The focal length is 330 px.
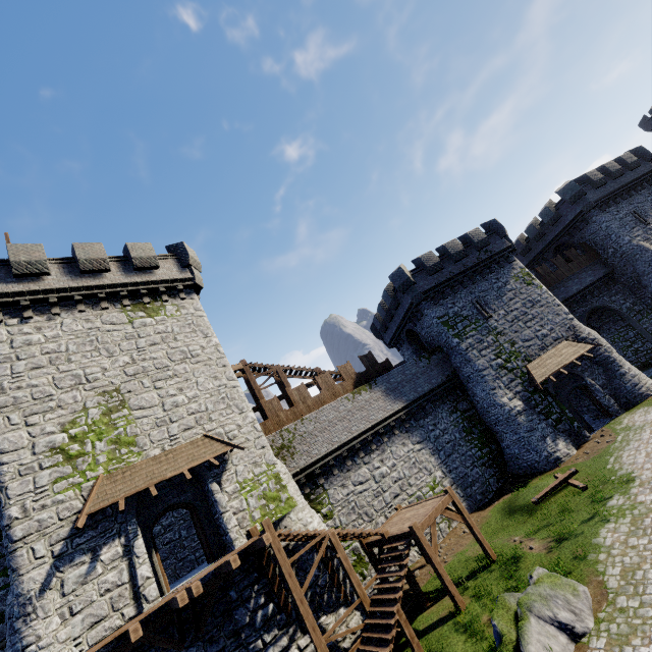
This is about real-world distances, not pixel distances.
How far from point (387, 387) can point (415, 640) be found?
44.2ft

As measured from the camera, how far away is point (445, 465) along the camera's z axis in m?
21.6

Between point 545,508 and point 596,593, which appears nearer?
point 596,593

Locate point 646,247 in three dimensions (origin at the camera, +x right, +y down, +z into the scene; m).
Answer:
(28.03, -6.91, 28.52)

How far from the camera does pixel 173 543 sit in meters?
19.0

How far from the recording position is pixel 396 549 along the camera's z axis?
14547 mm

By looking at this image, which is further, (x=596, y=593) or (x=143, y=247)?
(x=143, y=247)

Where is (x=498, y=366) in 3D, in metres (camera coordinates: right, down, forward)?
(12.55, 2.92, 23.69)

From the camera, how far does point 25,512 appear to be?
1134 cm

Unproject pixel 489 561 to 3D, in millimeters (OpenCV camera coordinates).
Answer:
(7269, 10484, 14492)

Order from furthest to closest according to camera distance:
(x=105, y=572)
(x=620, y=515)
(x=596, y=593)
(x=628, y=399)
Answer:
(x=628, y=399), (x=620, y=515), (x=105, y=572), (x=596, y=593)

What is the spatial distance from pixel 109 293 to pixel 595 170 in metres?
42.0

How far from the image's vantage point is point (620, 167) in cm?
3153

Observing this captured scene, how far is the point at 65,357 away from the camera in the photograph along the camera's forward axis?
48.7 ft

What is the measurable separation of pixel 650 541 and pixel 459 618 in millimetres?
6926

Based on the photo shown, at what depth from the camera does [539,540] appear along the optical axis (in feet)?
46.3

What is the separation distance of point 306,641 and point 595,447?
19.1m

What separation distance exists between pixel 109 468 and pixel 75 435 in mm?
1937

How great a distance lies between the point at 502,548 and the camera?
1500 centimetres

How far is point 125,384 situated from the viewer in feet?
50.3

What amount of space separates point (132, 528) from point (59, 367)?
7.69 meters

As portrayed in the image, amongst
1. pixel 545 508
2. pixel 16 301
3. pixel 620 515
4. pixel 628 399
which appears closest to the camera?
pixel 620 515

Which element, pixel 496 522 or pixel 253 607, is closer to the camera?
pixel 253 607
